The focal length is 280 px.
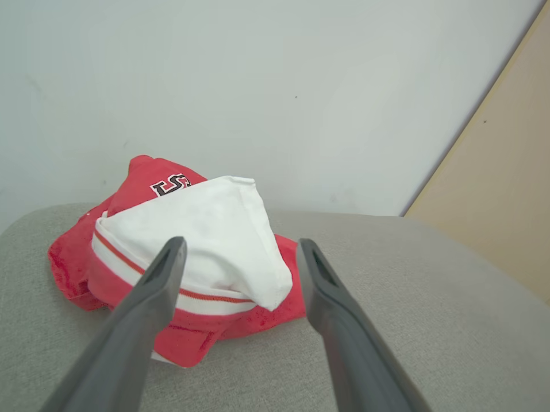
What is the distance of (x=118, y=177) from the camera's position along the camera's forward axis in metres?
0.56

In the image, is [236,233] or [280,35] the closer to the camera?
[236,233]

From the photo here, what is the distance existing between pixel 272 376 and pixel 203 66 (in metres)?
0.54

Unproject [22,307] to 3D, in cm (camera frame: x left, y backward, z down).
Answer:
(21.8, -20.9, 8.7)

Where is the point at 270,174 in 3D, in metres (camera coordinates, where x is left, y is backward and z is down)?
(0.013, -0.765, -0.085)

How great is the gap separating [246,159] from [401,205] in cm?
78.5

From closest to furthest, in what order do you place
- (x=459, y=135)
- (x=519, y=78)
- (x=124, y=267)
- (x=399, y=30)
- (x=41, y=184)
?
(x=124, y=267) → (x=41, y=184) → (x=399, y=30) → (x=519, y=78) → (x=459, y=135)

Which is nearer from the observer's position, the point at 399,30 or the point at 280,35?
the point at 280,35

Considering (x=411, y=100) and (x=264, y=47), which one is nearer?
(x=264, y=47)

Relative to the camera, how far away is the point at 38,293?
22.1cm

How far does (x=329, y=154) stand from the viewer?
836mm

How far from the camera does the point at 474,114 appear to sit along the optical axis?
0.93 m

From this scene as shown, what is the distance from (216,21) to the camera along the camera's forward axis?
517mm

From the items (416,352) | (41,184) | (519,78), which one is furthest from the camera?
(519,78)

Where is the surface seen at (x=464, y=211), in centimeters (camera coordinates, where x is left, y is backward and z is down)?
(-60.1, -94.5, 1.9)

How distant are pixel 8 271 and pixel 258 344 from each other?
10.05 inches

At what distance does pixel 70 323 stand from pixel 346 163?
2.681 ft

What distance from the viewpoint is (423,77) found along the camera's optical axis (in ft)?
2.76

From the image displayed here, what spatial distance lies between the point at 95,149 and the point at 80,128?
4.4 centimetres

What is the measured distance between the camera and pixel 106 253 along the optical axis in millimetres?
161

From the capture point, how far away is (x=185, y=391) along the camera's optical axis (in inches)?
7.25

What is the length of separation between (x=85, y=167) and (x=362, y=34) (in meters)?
0.67

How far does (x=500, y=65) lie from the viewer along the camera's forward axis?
93.2cm
